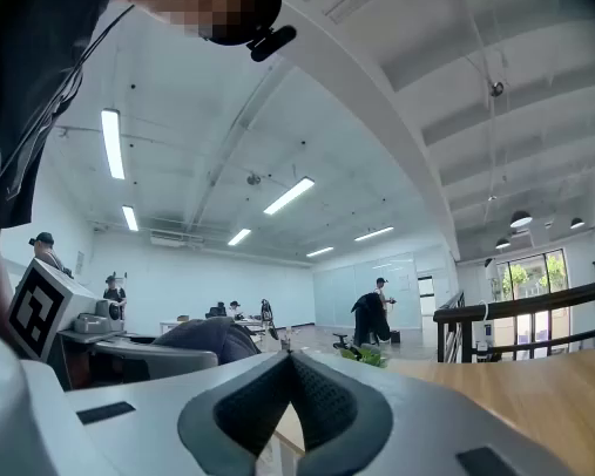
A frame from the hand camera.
Q1. Which is closer to where the photo was taken from, the spot at (383, 138) or the spot at (411, 366)?
A1. The spot at (411, 366).

Q2. When you look at this photo, can you tell me which of the two, the spot at (148, 253) or the spot at (367, 319), is positioned farther away from the camera that took it?
A2. The spot at (148, 253).

Q3. What's the camera's distance to the spot at (147, 281), in metres?
A3. 3.69 meters.

Q4. Give me the difference in range between the spot at (373, 242) and the spot at (144, 271), the first being farther. I need it in metres.
A4. 1.81 meters.

Q5. How far from the spot at (147, 281) is the spot at (148, 253), in metres?
A5. 0.78 meters.

Q6. Based on this photo, what's the distance between the spot at (373, 242) and the spot at (367, 319), in metres?
A6. 3.98 meters.

